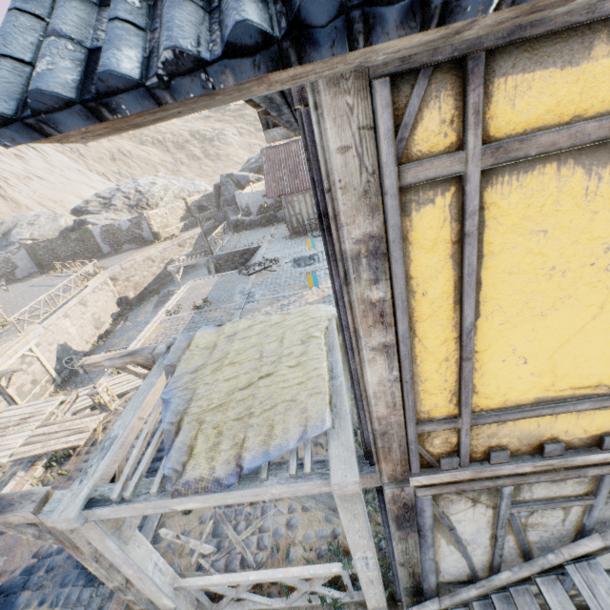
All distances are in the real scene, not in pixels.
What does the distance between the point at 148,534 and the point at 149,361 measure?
3168mm

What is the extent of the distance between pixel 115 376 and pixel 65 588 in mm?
6228

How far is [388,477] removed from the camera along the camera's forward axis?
2.59 metres

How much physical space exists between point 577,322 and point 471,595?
3.22 m

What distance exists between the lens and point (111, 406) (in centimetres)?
605

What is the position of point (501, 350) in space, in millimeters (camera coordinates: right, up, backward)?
(1267, -291, -1963)

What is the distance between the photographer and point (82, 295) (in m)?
21.6

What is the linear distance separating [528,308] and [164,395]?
163 inches

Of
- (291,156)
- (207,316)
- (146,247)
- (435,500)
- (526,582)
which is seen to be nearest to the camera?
(435,500)

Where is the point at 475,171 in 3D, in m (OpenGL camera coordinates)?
(0.80, 0.63, -1.44)

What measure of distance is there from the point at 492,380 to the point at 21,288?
1460 inches

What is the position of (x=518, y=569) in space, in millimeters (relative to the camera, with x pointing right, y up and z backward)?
(2119, -2630, -3033)

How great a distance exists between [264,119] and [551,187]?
20.7ft

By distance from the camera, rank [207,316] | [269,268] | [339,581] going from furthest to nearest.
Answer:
1. [269,268]
2. [207,316]
3. [339,581]

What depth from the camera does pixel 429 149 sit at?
1.43 m

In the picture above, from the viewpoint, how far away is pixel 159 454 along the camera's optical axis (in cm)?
729

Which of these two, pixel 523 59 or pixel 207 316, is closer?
pixel 523 59

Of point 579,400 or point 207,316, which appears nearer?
point 579,400

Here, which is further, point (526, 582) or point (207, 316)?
point (207, 316)

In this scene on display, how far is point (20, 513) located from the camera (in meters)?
3.15

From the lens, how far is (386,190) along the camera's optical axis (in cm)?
148

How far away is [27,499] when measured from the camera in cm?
326

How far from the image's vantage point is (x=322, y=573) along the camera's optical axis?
12.6ft
